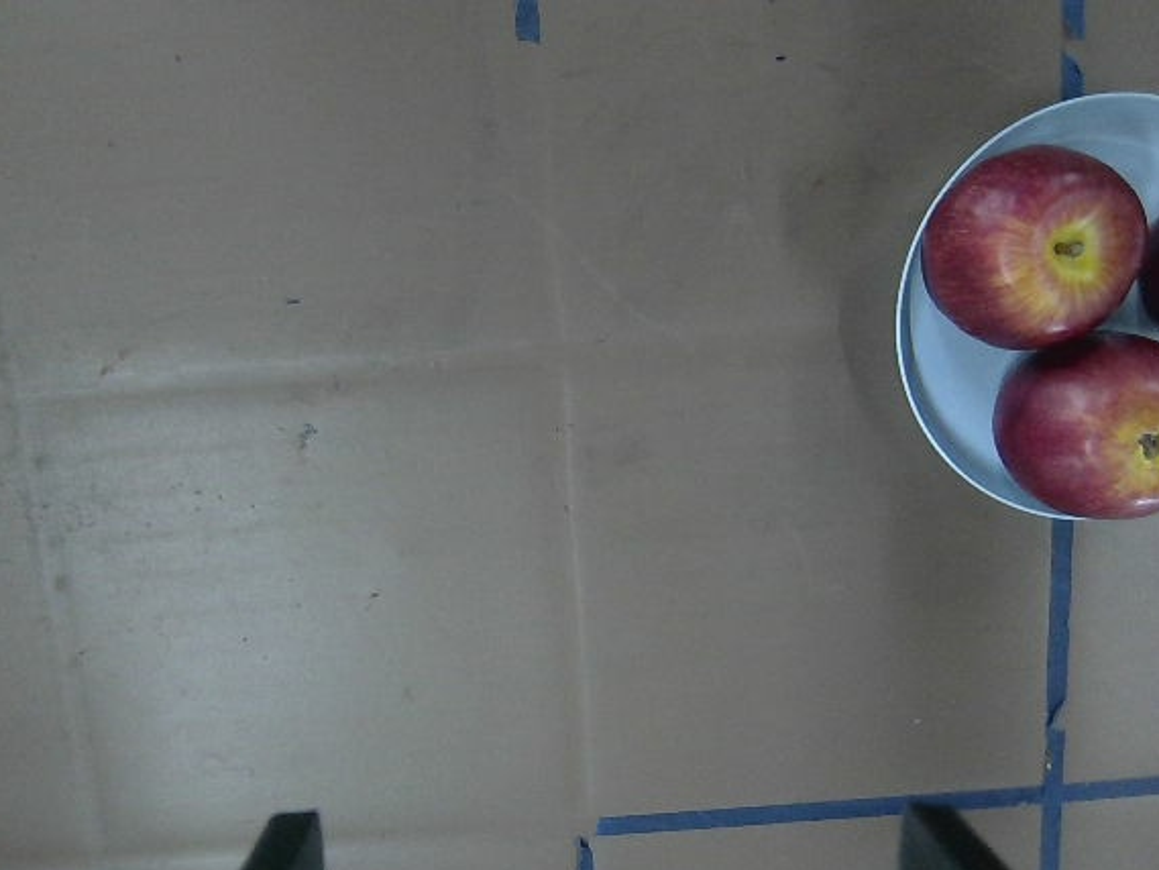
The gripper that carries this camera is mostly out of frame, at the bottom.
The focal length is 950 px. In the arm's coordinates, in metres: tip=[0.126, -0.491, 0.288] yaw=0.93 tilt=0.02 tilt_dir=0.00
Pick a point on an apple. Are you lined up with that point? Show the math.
Apple: pixel (1035, 239)
Going straight down, the gripper lands at: (560, 543)
Gap right in the image ≈ 0.178 m
Gap up in the image ≈ 0.125 m
Image right, in the arm's axes = (cos(yaw), sin(yaw)) = (cos(0.93), sin(0.93)) = (0.598, 0.802)
Image up, in the arm's axes = (-sin(yaw), cos(yaw)) = (-0.802, 0.598)
Move = gap right × image right + gap up × image up = 0.178 × (0.598, 0.802) + 0.125 × (-0.802, 0.598) = (0.006, 0.218) m
Goal = tip + move = (0.126, -0.491) + (0.006, 0.218) = (0.132, -0.273) m
Length of the move = √(0.006² + 0.218²) = 0.218 m
Lined up (within 0.02 m)? 0.218 ≥ 0.02, so no
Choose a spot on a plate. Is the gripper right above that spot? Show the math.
Plate: pixel (1131, 131)
Going straight down, the gripper lands at: (560, 543)
Gap right in the image ≈ 0.247 m
Gap up in the image ≈ 0.177 m
Image right, in the arm's axes = (cos(yaw), sin(yaw)) = (cos(0.93), sin(0.93)) = (0.598, 0.802)
Image up, in the arm's axes = (-sin(yaw), cos(yaw)) = (-0.802, 0.598)
Move = gap right × image right + gap up × image up = 0.247 × (0.598, 0.802) + 0.177 × (-0.802, 0.598) = (0.006, 0.304) m
Goal = tip + move = (0.126, -0.491) + (0.006, 0.304) = (0.132, -0.187) m
Length of the move = √(0.006² + 0.304²) = 0.304 m
Lined up (within 0.02 m)? 0.304 ≥ 0.02, so no
